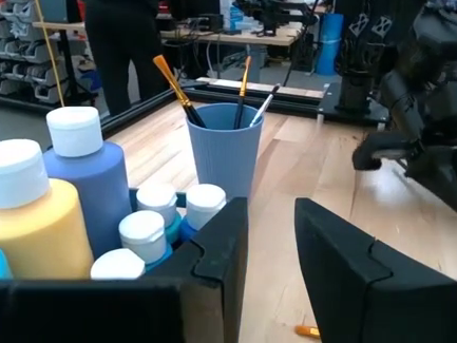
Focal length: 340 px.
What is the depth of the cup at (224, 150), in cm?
36.1
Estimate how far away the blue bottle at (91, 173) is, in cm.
20.3
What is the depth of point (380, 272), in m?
0.060
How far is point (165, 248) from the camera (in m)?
0.215
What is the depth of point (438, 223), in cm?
37.5
